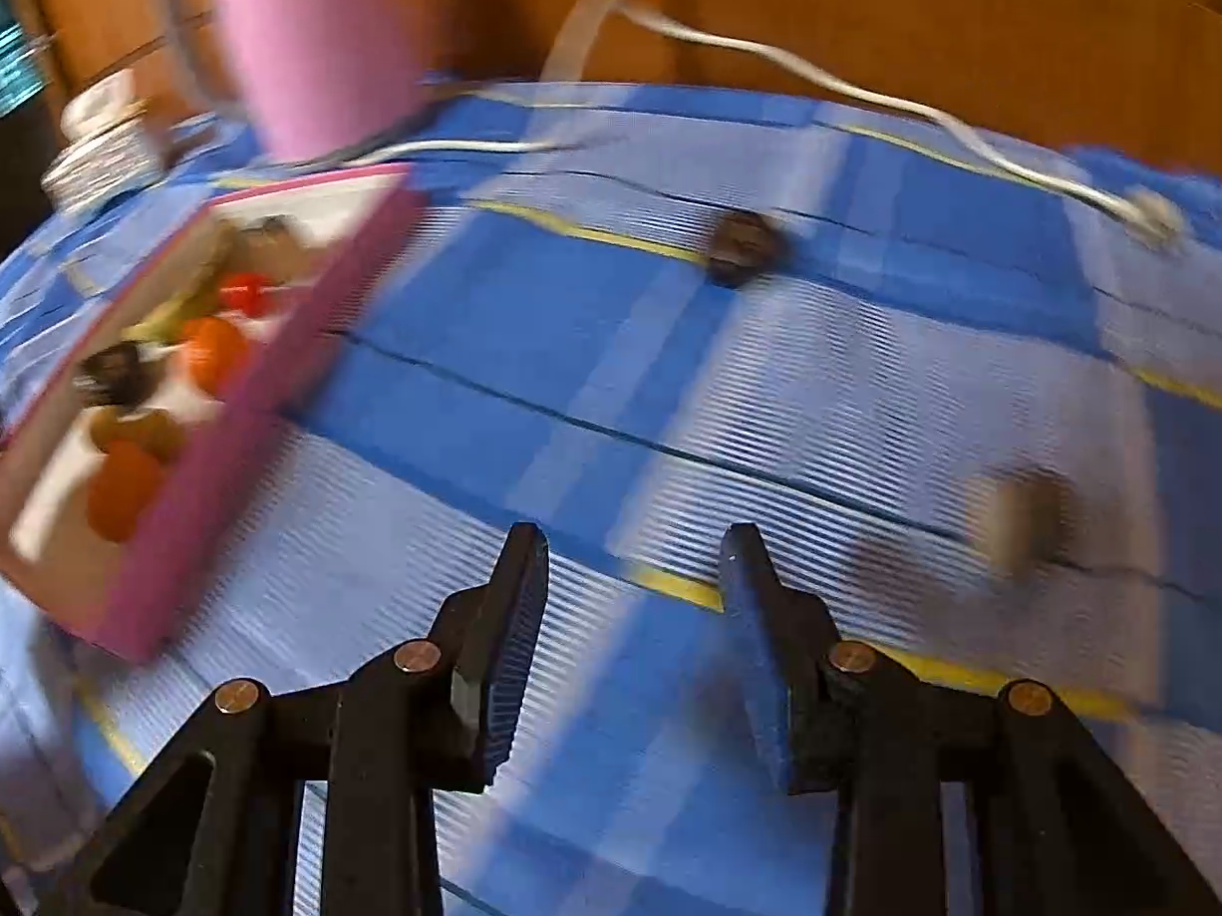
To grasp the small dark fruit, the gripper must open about 37 millimeters.
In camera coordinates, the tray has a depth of 218 millimeters.
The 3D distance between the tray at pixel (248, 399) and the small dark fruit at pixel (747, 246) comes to 221 millimeters.
